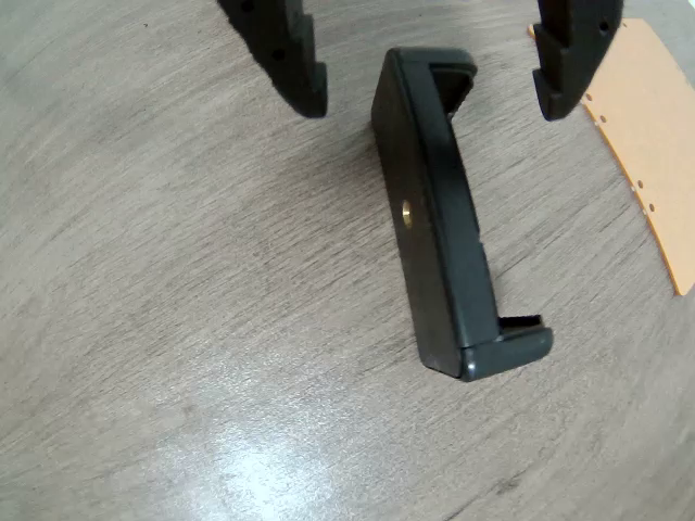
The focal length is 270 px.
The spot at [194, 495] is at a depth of 157 mm.
